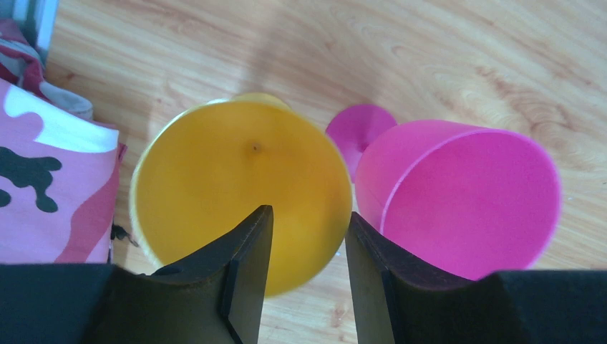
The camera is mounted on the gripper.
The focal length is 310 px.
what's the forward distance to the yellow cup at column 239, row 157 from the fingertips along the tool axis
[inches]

1.2 inches

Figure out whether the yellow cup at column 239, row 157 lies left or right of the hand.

left

